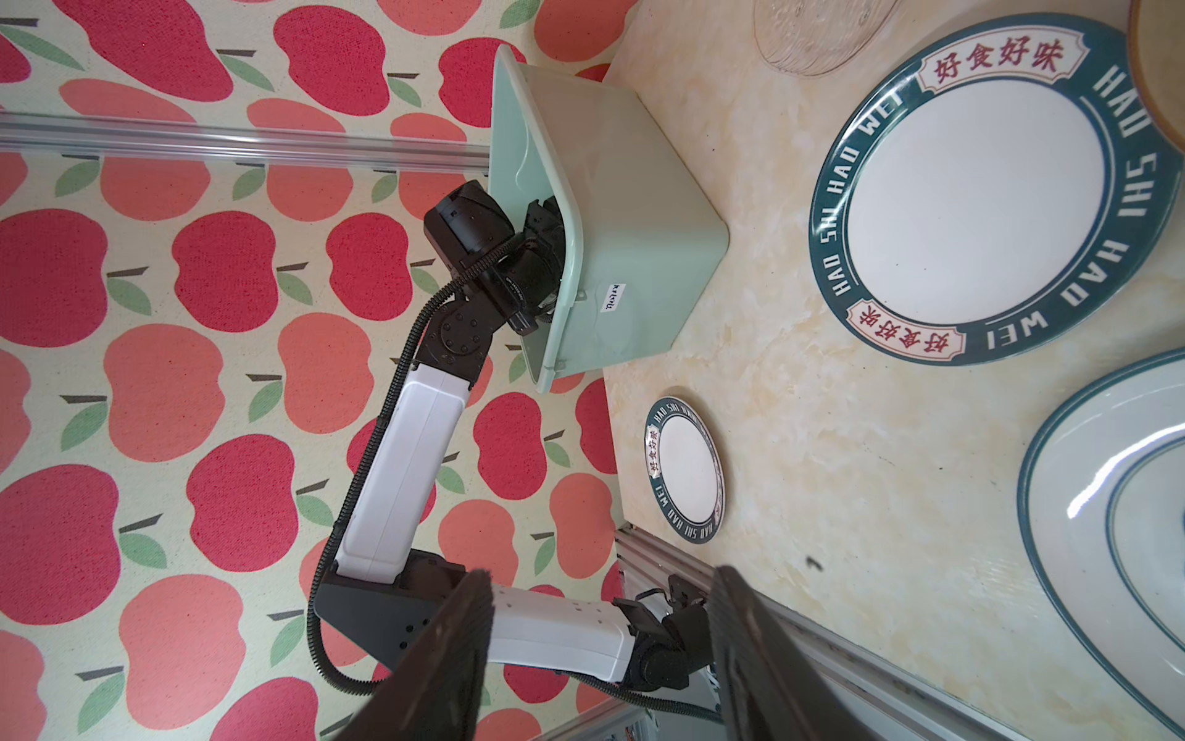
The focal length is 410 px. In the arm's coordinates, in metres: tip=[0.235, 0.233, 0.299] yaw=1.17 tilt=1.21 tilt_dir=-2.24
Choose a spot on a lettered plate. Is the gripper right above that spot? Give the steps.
Lettered plate: pixel (1002, 173)
Spot straight below the gripper: (1143, 413)
Error right in the image ≈ -0.067 m
Error up in the image ≈ 0.113 m
Image right, in the arm's axes = (cos(yaw), sin(yaw)) = (cos(1.17), sin(1.17)) = (0.390, 0.921)
Image up, in the arm's axes = (-sin(yaw), cos(yaw)) = (-0.921, 0.390)
Move = error right × image right + error up × image up = -0.067 × (0.390, 0.921) + 0.113 × (-0.921, 0.390) = (-0.130, -0.018) m
Goal = tip + move = (0.235, 0.233) + (-0.130, -0.018) = (0.105, 0.215) m
Length of the move = √((-0.130)² + (-0.018)²) = 0.131 m
Lined up (within 0.02 m)? 0.131 ≥ 0.02, so no
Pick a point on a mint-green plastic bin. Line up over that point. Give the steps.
Mint-green plastic bin: pixel (582, 147)
Spot straight below the gripper: (1143, 413)
Error right in the image ≈ -0.364 m
Error up in the image ≈ 0.176 m
Image right, in the arm's axes = (cos(yaw), sin(yaw)) = (cos(1.17), sin(1.17)) = (0.390, 0.921)
Image up, in the arm's axes = (-sin(yaw), cos(yaw)) = (-0.921, 0.390)
Move = error right × image right + error up × image up = -0.364 × (0.390, 0.921) + 0.176 × (-0.921, 0.390) = (-0.304, -0.267) m
Goal = tip + move = (0.235, 0.233) + (-0.304, -0.267) = (-0.069, -0.034) m
Length of the move = √((-0.304)² + (-0.267)²) = 0.405 m
Lined up before the move (within 0.02 m)? 0.405 ≥ 0.02, so no
